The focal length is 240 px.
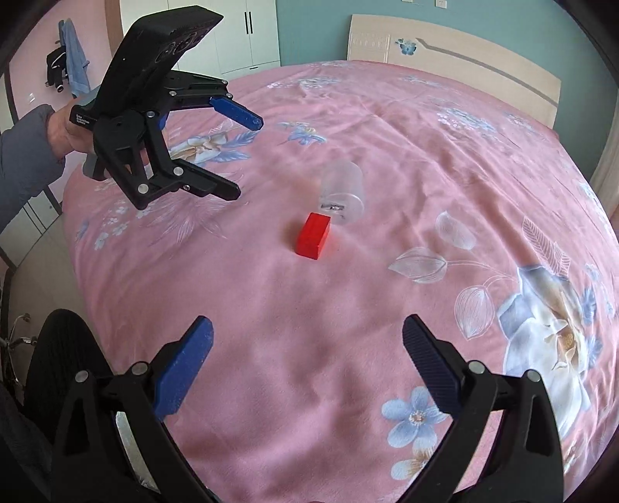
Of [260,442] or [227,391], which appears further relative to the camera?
[227,391]

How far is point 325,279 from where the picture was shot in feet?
0.64

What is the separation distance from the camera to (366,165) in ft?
1.01

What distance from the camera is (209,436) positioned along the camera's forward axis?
117mm

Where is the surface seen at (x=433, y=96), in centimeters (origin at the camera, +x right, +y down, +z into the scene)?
(51.1, -63.4, 70.0)

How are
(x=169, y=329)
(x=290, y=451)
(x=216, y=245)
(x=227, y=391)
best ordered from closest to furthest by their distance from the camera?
1. (x=290, y=451)
2. (x=227, y=391)
3. (x=169, y=329)
4. (x=216, y=245)

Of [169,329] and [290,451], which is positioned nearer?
[290,451]

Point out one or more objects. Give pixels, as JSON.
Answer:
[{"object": "cream headboard", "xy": [457, 50]}]

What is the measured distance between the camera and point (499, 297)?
0.16 metres

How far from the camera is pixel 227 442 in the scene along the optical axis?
11.4cm

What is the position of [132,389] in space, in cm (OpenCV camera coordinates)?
(-5.6, 4.3, 5.1)

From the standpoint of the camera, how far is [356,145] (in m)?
0.34

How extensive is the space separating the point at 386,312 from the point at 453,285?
7.0cm

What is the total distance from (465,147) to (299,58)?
241.0 centimetres

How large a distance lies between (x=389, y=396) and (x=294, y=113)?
524mm

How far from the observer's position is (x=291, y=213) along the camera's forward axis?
250 millimetres

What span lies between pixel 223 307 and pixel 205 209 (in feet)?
0.43

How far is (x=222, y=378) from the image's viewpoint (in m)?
0.14
